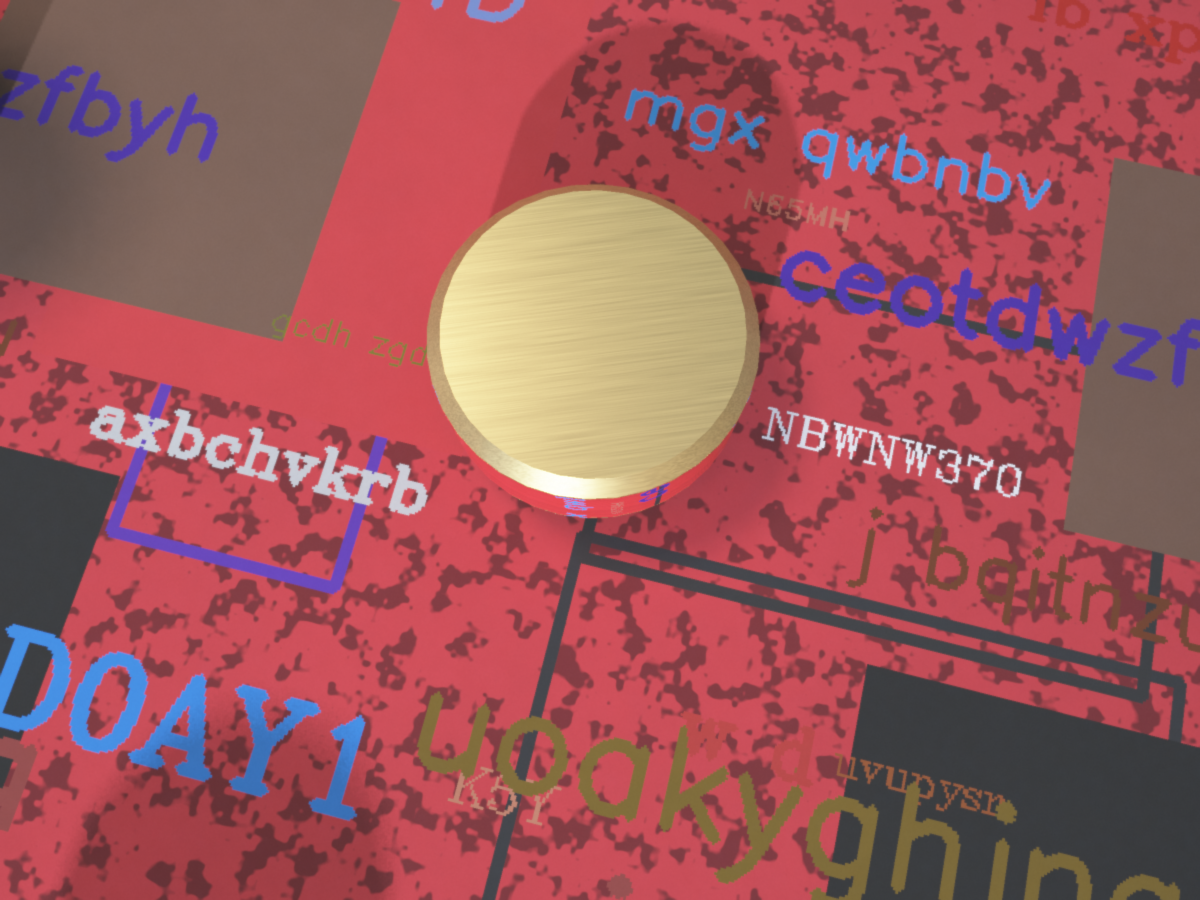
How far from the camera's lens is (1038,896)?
0.247 m

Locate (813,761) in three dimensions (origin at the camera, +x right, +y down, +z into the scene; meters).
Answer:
(0.055, 0.081, 0.254)

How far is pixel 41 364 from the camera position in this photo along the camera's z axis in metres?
0.281

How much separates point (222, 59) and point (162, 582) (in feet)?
0.532

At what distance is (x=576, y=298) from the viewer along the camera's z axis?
0.814ft

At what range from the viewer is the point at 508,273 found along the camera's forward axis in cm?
25.0

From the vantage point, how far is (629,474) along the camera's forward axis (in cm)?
23.7

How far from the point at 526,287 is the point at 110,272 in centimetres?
13.1

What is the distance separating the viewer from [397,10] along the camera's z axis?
0.309m

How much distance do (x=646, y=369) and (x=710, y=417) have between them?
0.065ft

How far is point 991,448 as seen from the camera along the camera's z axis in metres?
0.275

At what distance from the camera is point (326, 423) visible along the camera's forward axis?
276 mm

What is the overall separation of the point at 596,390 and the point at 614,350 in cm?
1.1

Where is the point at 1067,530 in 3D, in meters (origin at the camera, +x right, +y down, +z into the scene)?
(0.128, 0.022, 0.269)

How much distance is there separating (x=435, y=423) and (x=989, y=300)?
0.164 meters

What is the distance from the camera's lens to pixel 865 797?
0.252 m

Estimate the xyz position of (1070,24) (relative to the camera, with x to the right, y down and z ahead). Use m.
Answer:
(0.148, -0.134, 0.308)

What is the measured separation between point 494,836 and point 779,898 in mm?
73
